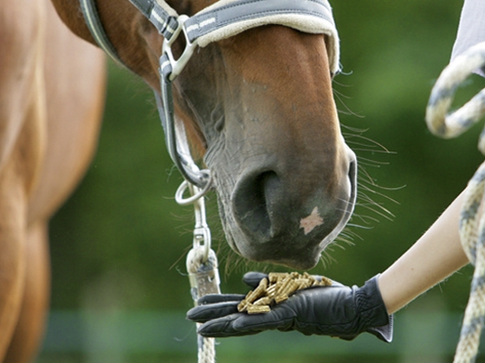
(1) How far off is the metal buckle on halter at (185, 51) from whoever took this picture? Roughly is fine.
Solution: Approximately 4 ft.
(2) Which is the bigger of the two objects in reality, the metal buckle on halter at (185, 51) or the black leather glove at (300, 312)?
Solution: The black leather glove.
